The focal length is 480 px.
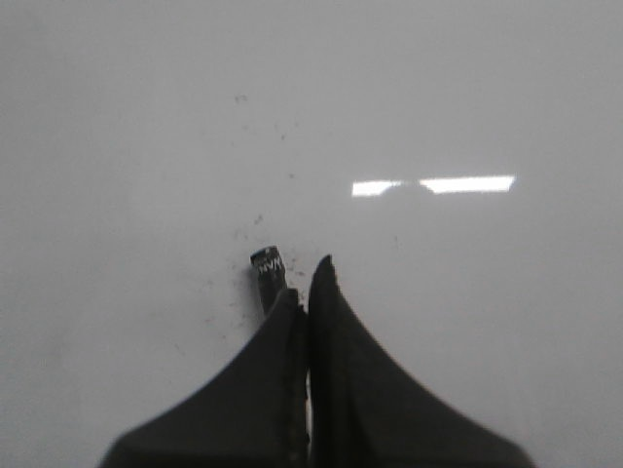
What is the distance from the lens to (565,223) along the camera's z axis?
348 mm

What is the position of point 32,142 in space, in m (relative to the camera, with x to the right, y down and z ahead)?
(-0.208, -0.052, 0.357)

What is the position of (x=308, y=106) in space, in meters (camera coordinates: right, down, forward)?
(-0.003, -0.078, 0.353)

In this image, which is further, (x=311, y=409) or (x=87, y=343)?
(x=87, y=343)

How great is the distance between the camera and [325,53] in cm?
35.3

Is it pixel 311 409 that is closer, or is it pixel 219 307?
pixel 311 409

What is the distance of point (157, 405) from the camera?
357mm

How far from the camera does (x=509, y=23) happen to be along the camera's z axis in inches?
13.76

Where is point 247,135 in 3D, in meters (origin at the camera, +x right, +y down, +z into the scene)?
(-0.048, -0.057, 0.354)

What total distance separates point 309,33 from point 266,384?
1.049 ft

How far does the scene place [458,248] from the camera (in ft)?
1.150

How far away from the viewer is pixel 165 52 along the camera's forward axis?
0.356 m

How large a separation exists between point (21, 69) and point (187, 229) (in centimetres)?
17.2

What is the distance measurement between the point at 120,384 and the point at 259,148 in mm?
203

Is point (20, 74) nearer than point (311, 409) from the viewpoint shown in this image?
No

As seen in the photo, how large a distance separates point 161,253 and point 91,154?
8.9cm

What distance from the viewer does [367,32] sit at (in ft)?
1.156

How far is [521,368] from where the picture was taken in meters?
0.350

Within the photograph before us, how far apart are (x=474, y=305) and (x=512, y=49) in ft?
0.617

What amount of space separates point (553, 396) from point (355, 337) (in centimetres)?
32.4

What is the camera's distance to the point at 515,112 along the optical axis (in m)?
0.349
